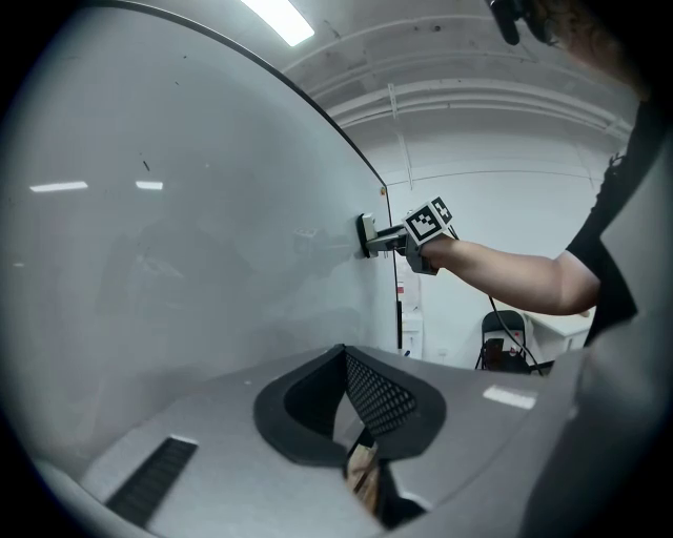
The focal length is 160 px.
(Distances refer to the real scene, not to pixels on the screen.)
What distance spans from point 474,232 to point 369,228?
1.462 meters

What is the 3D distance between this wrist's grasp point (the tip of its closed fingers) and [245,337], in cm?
11.2

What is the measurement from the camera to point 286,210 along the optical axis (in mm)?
203

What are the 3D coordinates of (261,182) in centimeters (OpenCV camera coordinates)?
(-9.5, -10.5, 16.8)

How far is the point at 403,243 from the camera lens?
0.332 metres

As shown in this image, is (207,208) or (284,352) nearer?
(207,208)

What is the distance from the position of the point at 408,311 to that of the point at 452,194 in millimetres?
1223

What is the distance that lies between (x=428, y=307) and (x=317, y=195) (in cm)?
153.9

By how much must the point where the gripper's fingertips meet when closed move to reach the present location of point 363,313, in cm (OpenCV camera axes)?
(5.3, 6.5, 28.6)

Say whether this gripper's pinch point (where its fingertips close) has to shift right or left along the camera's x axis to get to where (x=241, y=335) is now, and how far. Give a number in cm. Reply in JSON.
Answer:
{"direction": "left", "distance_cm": 10.8}

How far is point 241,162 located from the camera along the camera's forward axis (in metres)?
0.144

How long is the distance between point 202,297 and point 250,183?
13.3cm

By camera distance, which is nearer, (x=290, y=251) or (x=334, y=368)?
(x=334, y=368)

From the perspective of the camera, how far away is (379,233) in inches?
16.38

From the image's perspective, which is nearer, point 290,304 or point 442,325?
point 290,304

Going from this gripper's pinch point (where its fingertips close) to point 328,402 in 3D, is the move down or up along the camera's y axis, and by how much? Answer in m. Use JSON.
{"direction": "down", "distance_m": 0.034}

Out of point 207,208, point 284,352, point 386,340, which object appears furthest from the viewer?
point 386,340

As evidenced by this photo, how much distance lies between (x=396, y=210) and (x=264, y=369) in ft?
5.572

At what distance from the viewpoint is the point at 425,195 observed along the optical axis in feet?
4.607

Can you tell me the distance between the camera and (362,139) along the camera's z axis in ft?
5.501

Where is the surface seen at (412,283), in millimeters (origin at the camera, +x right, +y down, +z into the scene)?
(663, 140, 1360)

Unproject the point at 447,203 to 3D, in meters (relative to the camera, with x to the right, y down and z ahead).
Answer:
(1.051, -0.631, 1.311)

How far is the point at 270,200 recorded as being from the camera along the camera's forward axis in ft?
0.595

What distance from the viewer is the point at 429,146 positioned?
52.91 inches

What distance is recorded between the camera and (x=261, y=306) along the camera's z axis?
0.163 m

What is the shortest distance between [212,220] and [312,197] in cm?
16.8

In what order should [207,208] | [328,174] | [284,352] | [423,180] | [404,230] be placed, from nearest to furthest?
1. [207,208]
2. [284,352]
3. [328,174]
4. [404,230]
5. [423,180]
